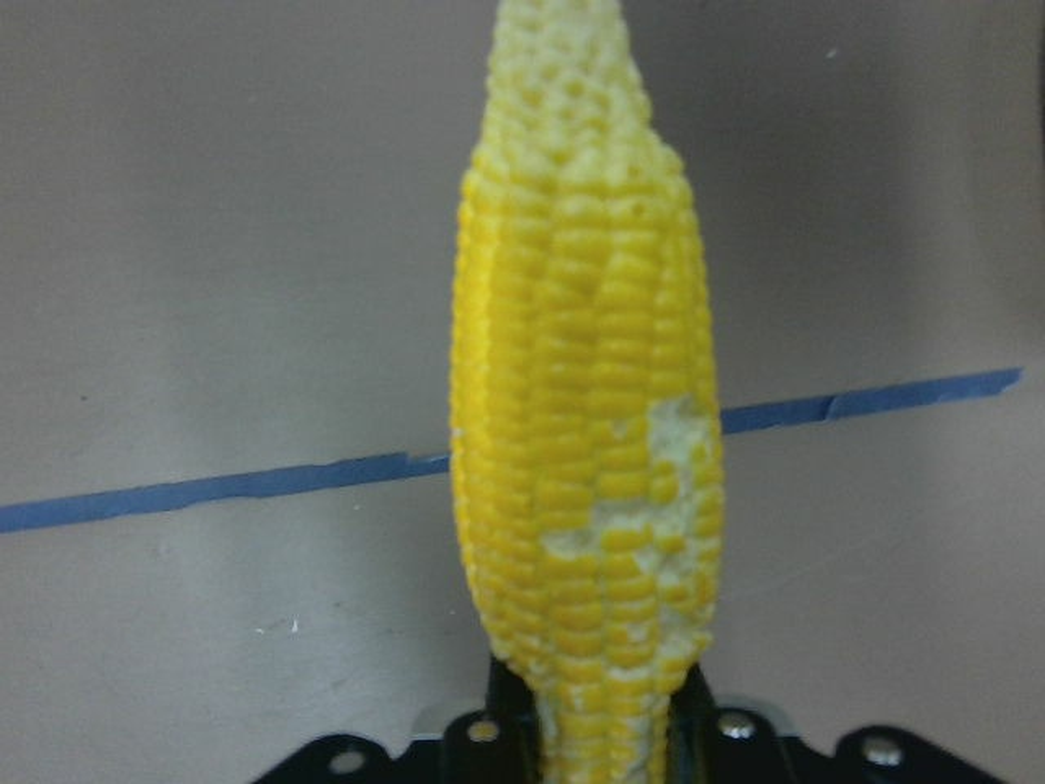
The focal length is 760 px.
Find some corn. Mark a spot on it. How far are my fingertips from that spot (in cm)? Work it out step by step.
Where the fingertips would meet: at (585, 666), depth ≈ 16.0 cm
Corn: at (585, 409), depth ≈ 11.6 cm
Ahead = object depth − fingertip depth = 11.6 − 16.0 = -4.4 cm
Right of the fingertips ≈ -0.3 cm
Down from the fingertips ≈ -5.5 cm
Distance = √(ahead² + right² + down²) = √((-4.4)² + (-0.3)² + (-5.5)²) = 7.0 cm
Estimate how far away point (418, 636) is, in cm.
29.5
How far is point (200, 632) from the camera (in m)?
0.286
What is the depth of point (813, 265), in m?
0.289
